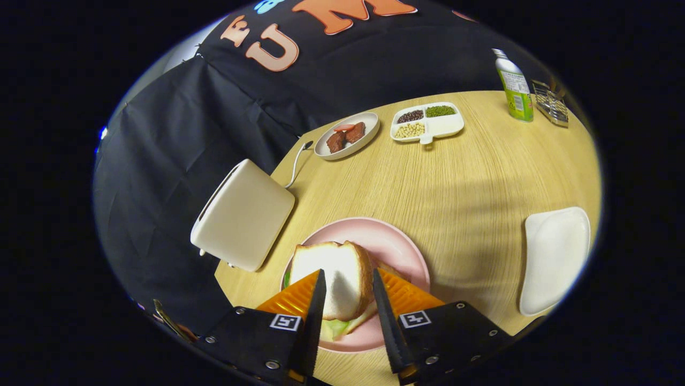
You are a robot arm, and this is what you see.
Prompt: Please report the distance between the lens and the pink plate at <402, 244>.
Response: Around 0.194 m.

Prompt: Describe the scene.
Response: A gripper with orange and black fingers is reaching toward a sandwich on a plate, on a light wooden table. Around it are a toaster, a plate of brown food pieces, a divided dish, a bottle and an empty white dish. Dark fabric with colorful letters hangs behind the table.

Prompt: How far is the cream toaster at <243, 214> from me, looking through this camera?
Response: Around 0.283 m.

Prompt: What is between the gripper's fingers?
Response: It is a sandwich made with white bread.

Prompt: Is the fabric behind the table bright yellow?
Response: No, the fabric behind the table is black or very dark.

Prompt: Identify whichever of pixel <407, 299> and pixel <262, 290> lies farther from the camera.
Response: Pixel <262, 290>.

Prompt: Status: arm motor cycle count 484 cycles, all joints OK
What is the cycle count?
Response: 484 cycles

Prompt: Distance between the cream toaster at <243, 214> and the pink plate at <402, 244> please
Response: Around 0.274 m.

